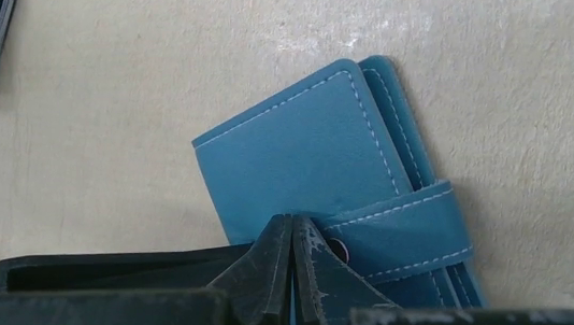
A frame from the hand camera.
Operator: From the camera's viewpoint, is the spot at pixel [100, 80] closer in than the card holder @ [319, 143]?
Robot: No.
Operator: how far away is the spot at pixel [99, 92] from the camera in this shot
I need it in millimetres. Digits only.
Robot: 212
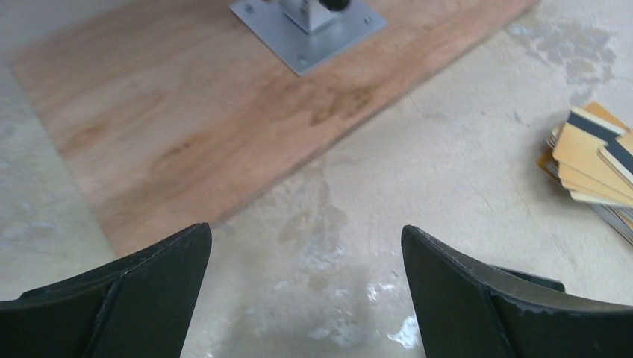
Operator: how far away is the spot at pixel [220, 211] from the camera in this shot
I need it in millimetres. Digits only.
Robot: 205
